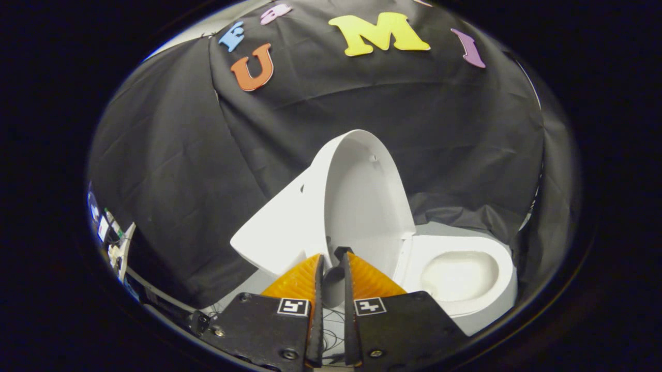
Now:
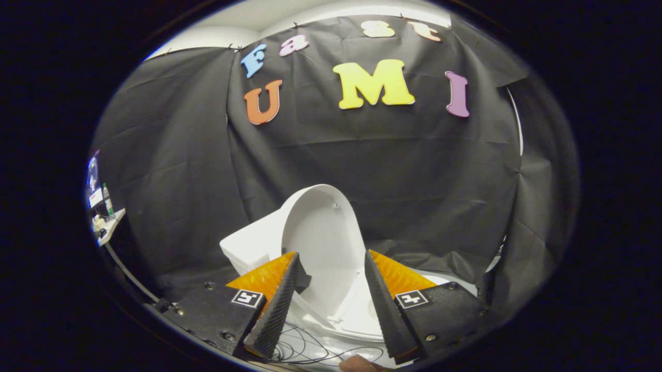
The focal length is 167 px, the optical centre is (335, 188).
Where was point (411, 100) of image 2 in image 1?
[427, 47]
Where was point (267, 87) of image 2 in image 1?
[254, 53]
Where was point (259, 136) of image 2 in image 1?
[257, 102]
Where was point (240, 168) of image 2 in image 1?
[244, 140]
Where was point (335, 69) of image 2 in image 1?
[331, 22]
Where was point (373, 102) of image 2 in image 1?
[385, 48]
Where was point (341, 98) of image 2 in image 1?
[345, 46]
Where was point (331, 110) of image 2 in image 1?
[336, 59]
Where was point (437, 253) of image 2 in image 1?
[470, 207]
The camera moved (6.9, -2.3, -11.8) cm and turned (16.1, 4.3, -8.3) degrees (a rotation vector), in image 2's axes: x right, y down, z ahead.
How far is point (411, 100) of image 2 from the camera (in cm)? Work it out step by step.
Same point in image 1: (427, 47)
Lens distortion: too large to triangulate
Depth by eye ≈ 67.4 cm
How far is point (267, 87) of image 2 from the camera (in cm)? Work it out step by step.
Same point in image 1: (254, 53)
Lens distortion: too large to triangulate
Depth by eye ≈ 88.7 cm
